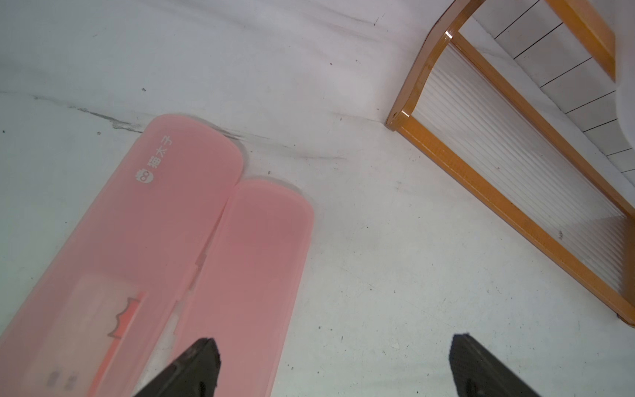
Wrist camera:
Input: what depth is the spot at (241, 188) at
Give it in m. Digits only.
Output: 0.21
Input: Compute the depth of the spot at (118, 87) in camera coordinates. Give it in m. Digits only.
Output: 0.20
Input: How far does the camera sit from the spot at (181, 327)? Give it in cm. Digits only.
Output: 18
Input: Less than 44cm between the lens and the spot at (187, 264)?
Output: Yes
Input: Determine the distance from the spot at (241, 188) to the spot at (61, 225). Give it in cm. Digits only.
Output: 12
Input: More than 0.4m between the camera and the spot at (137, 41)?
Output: No
